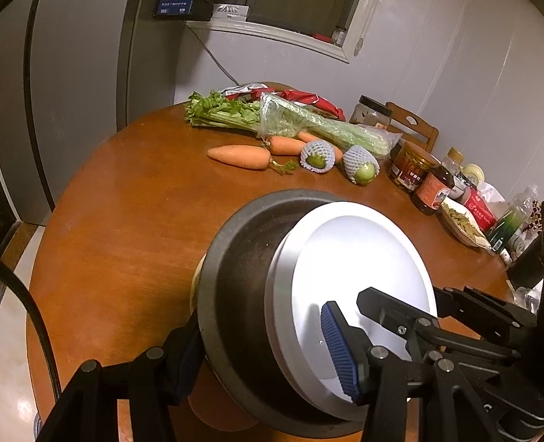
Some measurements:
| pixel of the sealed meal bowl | no sealed meal bowl in this image |
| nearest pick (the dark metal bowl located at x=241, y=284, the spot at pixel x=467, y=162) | the dark metal bowl located at x=241, y=284 |
